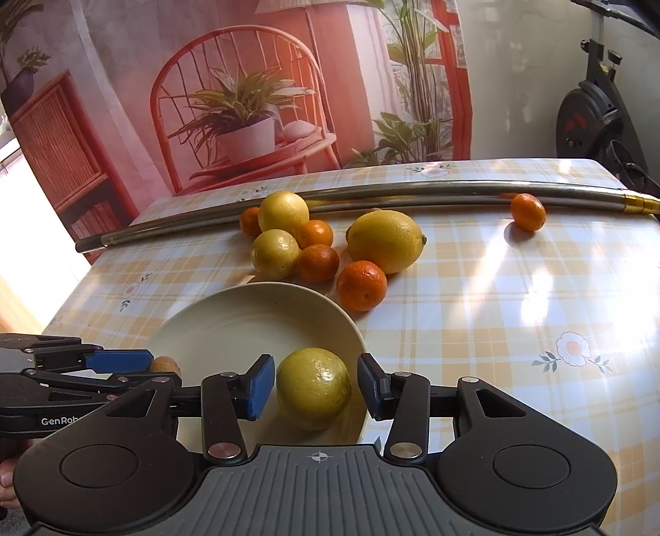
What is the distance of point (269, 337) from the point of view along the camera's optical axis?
24.1 centimetres

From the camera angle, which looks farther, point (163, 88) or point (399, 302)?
point (163, 88)

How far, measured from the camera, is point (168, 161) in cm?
62.1

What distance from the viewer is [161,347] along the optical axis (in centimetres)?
24.3

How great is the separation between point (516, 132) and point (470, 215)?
4.038ft

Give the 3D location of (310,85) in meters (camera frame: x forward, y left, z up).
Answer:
(0.624, 0.012, 0.485)

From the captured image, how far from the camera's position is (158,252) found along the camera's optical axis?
415 millimetres

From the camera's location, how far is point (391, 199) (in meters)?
0.326

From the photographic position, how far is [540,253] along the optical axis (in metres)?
0.233

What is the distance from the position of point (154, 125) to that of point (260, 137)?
10.11 inches

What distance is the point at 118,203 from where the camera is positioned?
2.013 feet

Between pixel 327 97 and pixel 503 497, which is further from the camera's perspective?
pixel 327 97

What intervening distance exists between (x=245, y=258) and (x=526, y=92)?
1.410m

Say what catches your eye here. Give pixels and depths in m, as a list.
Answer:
- potted plant (243, 124): 0.627 m
- yellow-and-white checked floral oilcloth (516, 297): 0.210 m
- dimpled yellow-green lemon (314, 388): 0.126 m

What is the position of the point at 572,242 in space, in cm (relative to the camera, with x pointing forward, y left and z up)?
(22.8, -25.9, 4.6)

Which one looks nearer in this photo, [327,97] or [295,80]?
[295,80]

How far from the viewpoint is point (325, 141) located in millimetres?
730

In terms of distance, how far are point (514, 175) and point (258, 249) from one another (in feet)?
1.167
